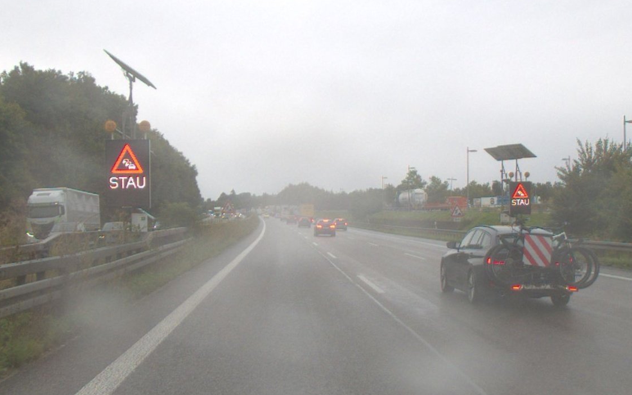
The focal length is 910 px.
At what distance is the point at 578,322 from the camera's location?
1458 centimetres

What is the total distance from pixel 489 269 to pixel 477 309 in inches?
43.1

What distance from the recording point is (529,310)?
1485 centimetres

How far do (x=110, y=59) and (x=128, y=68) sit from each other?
69cm

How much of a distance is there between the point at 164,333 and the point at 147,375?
347cm

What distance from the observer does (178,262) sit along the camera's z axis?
81.1 feet

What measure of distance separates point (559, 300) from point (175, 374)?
804cm

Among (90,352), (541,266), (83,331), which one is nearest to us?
(90,352)

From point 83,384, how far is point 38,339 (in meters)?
2.23

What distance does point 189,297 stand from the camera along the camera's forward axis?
722 inches

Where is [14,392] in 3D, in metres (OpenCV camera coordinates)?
(-2.71, 1.67, 8.12)

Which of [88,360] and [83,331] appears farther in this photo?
[83,331]

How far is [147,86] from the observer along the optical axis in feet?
98.9

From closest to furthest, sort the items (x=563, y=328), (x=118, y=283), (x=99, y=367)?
(x=99, y=367), (x=563, y=328), (x=118, y=283)

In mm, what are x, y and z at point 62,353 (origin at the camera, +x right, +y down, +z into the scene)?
(-2985, 1744, 10608)

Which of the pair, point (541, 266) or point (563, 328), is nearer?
point (563, 328)

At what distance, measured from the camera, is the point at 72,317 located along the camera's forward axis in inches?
501

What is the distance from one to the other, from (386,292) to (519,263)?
527cm

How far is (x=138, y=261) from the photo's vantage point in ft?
65.1

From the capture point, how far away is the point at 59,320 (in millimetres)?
12649

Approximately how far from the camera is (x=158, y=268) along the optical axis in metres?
22.9

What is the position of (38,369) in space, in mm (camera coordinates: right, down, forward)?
(-2863, 1697, 9297)

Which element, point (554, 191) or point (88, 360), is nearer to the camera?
point (88, 360)
